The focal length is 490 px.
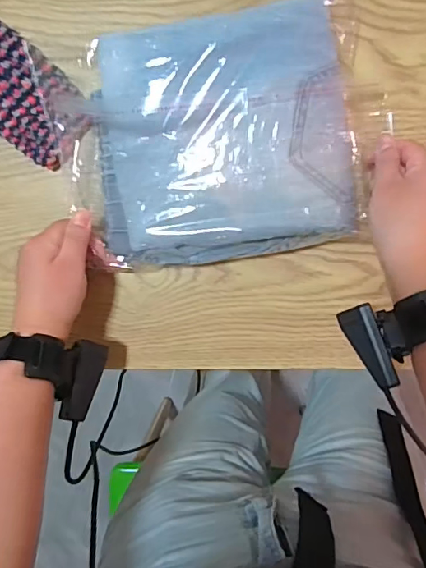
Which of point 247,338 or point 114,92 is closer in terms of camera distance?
point 114,92

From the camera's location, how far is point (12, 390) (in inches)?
14.47

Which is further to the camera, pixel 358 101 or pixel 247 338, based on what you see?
pixel 247 338

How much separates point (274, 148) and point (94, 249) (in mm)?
177

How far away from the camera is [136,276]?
481 millimetres

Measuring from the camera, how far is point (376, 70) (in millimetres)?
444

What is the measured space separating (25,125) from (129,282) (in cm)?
17.0

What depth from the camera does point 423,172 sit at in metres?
0.39

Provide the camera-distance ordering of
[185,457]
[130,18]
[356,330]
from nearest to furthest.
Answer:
[356,330], [130,18], [185,457]

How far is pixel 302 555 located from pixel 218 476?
0.20 meters

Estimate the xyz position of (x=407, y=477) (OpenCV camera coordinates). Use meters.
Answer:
(0.215, 0.213, 0.541)

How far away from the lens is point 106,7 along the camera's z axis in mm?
441

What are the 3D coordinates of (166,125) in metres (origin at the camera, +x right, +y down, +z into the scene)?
(-0.039, -0.133, 0.412)

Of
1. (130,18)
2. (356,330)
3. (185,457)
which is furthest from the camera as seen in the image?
(185,457)

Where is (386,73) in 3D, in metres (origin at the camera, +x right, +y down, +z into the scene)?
(0.159, -0.193, 0.444)

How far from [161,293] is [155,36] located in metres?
0.23

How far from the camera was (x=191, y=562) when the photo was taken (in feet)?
1.27

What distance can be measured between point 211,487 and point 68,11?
0.48 m

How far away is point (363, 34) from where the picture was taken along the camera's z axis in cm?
43.5

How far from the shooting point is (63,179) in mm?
462

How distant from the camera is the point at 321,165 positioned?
1.350 feet

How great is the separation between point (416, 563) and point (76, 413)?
315 millimetres
